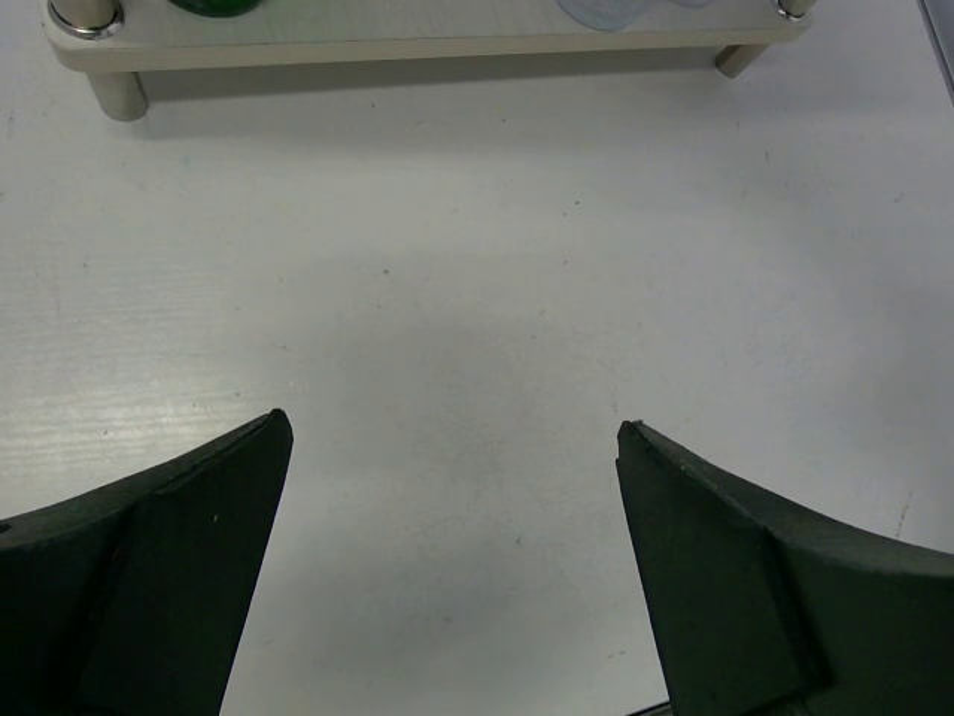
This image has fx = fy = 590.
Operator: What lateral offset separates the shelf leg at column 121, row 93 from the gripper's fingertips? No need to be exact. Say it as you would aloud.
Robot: Left by nineteen centimetres.
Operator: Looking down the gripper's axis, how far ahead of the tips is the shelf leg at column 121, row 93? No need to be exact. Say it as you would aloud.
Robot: Twenty-two centimetres.
